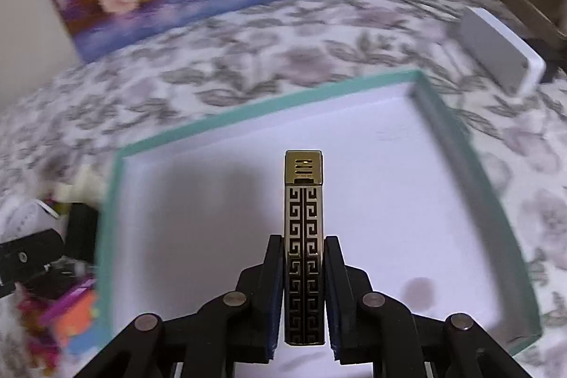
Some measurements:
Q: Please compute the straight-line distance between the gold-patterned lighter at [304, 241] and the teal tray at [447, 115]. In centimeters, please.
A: 16.3 centimeters
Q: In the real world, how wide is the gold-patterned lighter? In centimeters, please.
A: 1.5 centimeters
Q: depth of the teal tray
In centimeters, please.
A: 20.6 centimeters
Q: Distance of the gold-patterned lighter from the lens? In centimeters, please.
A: 11.1 centimeters
